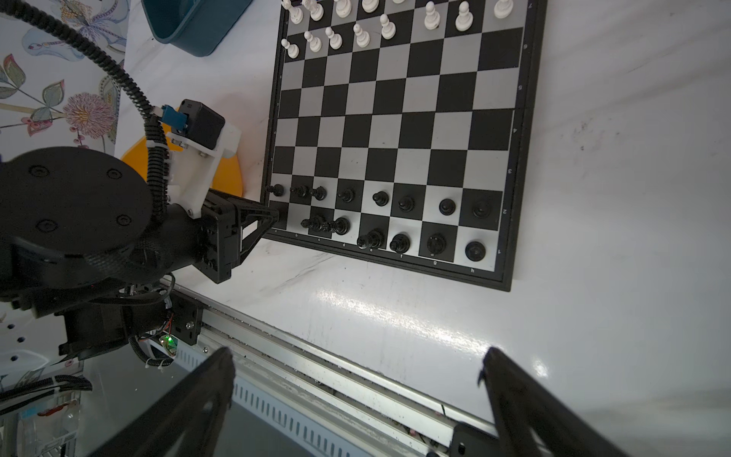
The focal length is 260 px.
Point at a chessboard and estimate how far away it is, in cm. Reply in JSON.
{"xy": [399, 118], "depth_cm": 28.4}
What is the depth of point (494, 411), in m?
0.089
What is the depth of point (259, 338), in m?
0.387
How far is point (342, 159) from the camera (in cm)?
31.2
